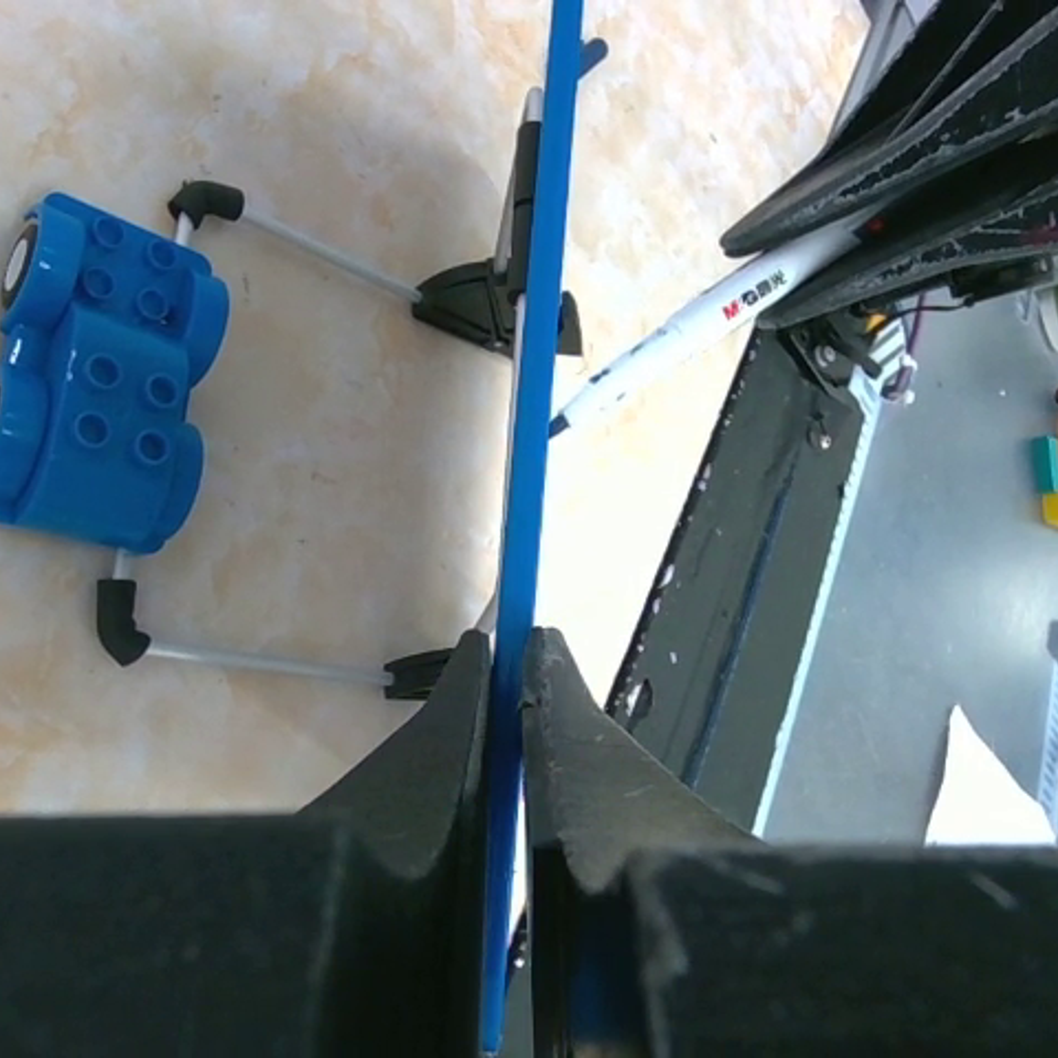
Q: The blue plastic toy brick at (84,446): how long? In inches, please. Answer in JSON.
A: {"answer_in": 4}
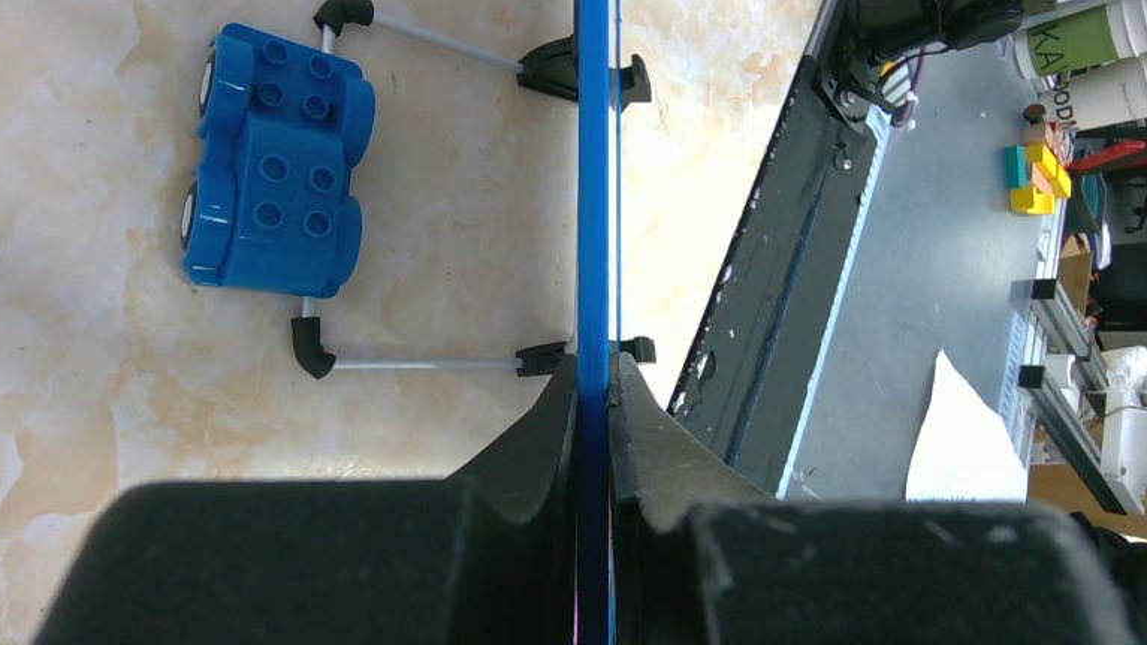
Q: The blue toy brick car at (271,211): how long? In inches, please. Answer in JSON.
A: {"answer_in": 4}
